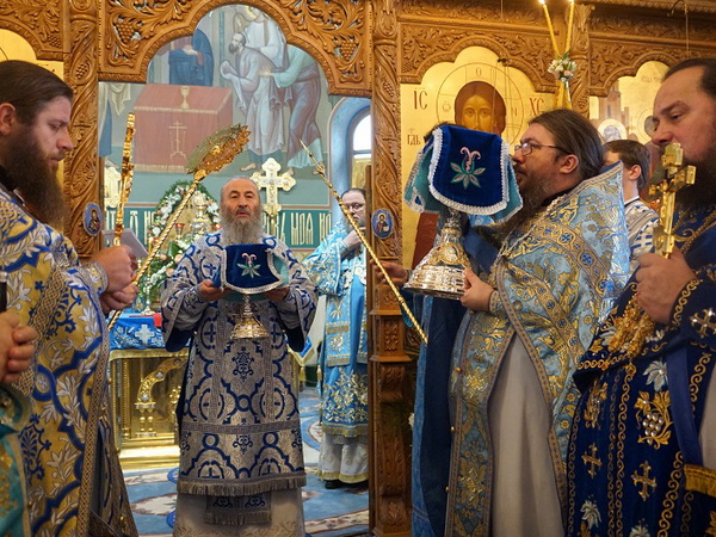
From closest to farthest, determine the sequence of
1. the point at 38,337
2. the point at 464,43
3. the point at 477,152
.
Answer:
the point at 38,337 < the point at 477,152 < the point at 464,43

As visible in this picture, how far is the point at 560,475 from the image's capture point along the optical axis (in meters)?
2.53

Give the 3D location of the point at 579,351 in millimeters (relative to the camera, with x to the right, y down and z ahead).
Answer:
(761, 285, 2601)

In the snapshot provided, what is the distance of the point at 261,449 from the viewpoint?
406cm

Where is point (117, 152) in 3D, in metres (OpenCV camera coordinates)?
(-3.54, -1.71, 11.20)

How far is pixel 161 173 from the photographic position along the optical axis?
11.6 m

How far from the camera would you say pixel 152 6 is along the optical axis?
4471 millimetres

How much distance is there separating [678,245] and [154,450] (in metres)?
5.61

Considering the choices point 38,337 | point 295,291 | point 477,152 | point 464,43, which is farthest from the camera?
point 464,43

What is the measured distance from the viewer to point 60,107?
7.95ft

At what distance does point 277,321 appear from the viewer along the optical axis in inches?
167

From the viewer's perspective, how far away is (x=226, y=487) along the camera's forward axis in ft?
13.0

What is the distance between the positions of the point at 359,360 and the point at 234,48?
7833 mm

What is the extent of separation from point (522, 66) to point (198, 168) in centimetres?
245

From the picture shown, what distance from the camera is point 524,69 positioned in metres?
5.02

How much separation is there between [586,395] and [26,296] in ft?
5.15

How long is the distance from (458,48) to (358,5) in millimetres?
703

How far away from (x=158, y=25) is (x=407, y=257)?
6.70 feet

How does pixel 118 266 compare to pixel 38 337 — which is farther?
pixel 118 266

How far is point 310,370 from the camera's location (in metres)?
11.3

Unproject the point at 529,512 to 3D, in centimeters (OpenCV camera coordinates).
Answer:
(59, 84, 260)

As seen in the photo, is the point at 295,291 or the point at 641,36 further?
the point at 641,36

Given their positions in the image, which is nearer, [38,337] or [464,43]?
[38,337]
